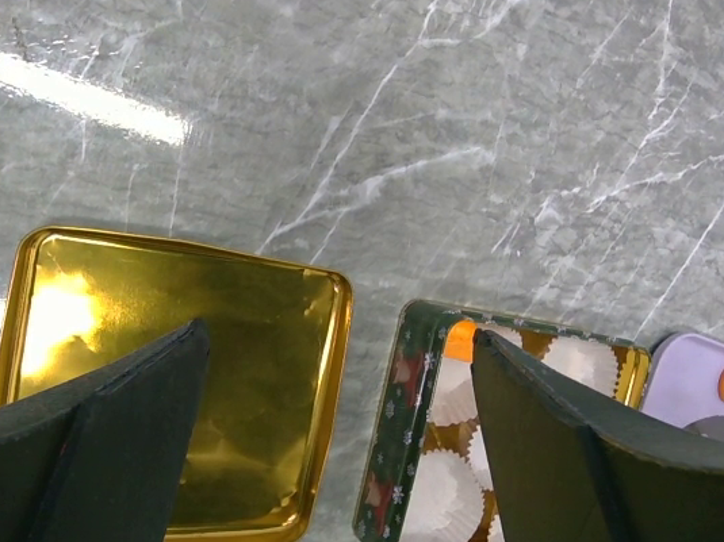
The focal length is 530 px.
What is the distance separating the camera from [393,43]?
1.048 feet

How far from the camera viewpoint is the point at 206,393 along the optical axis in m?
0.303

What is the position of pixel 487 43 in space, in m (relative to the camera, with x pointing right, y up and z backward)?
(0.082, 0.148, -0.344)

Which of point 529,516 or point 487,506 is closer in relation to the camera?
point 529,516

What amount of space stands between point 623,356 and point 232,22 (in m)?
0.332

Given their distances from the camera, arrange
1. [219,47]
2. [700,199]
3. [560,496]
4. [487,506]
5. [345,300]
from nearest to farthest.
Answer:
1. [560,496]
2. [219,47]
3. [345,300]
4. [487,506]
5. [700,199]

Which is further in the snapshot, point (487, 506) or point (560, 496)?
point (487, 506)

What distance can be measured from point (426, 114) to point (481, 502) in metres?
0.258

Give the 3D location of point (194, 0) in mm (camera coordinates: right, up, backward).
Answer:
(-88, 142, -276)

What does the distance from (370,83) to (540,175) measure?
140 mm

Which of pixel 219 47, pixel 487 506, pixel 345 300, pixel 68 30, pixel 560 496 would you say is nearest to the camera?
pixel 560 496

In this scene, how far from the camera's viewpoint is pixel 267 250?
308mm

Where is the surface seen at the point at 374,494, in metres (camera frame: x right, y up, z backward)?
(0.008, -0.141, -0.332)

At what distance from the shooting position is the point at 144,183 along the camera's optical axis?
278mm

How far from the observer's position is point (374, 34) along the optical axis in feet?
1.032

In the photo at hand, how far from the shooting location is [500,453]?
119 mm

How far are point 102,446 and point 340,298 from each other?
236mm

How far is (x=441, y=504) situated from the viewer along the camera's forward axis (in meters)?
0.346

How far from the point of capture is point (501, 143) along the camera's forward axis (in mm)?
357

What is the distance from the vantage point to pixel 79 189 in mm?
267

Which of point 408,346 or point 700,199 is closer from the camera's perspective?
point 408,346

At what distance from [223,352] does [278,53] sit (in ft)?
0.563

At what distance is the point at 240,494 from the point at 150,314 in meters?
0.124
